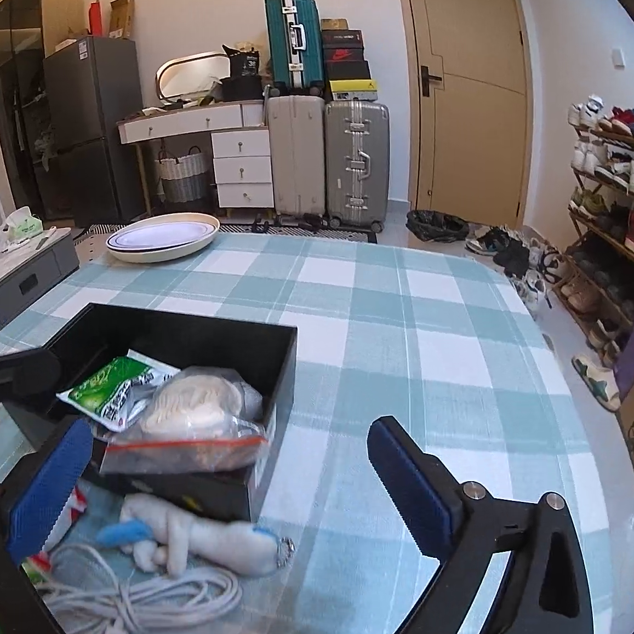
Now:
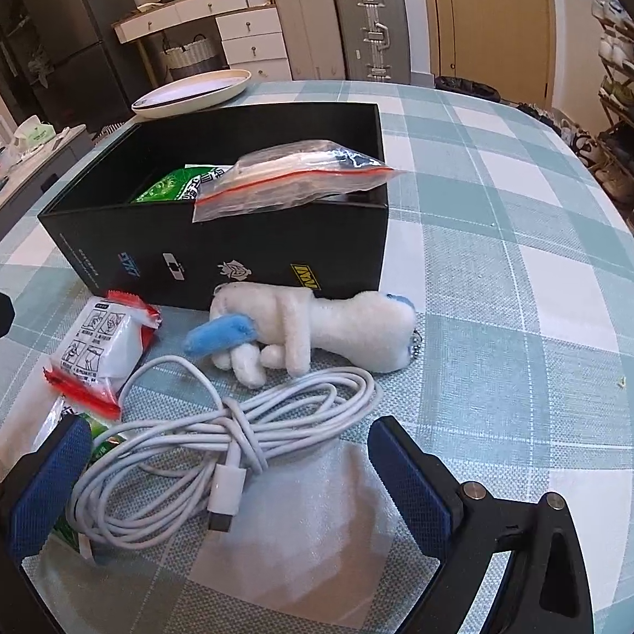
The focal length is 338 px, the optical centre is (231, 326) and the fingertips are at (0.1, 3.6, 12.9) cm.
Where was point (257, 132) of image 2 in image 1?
[192, 337]
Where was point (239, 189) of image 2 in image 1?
[136, 447]
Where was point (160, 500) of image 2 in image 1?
[72, 633]
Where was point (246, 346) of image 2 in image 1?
[144, 542]
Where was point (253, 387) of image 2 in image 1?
[147, 571]
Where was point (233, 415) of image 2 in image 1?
[122, 597]
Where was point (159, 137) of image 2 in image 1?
[109, 319]
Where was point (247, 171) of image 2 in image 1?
[151, 424]
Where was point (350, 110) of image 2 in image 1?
[270, 334]
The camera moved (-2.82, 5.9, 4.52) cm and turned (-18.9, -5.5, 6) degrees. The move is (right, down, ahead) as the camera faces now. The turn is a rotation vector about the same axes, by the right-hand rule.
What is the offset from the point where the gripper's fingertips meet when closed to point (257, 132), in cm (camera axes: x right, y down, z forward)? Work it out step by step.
Match in image 1: (192, 337)
Lens distortion: too large to triangulate
Depth ≈ 19.9 cm
Right of the camera ≈ 1.8 cm
Down from the camera ≈ -13.0 cm
Offset = (right, down, depth) − fingertips = (1.8, -13.0, 19.9) − (0.1, 3.6, 12.9) = (1.7, -16.6, 7.0) cm
Between the fingers? no
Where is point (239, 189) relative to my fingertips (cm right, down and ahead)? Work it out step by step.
Match in image 1: (136, 447)
Lens distortion: too large to triangulate
Depth ≈ 11.6 cm
Right of the camera ≈ 0.3 cm
Down from the camera ≈ -5.0 cm
Offset = (right, down, depth) − fingertips = (0.3, -5.0, 11.6) − (0.1, 3.6, 12.9) = (0.2, -8.6, -1.3) cm
Between the fingers? no
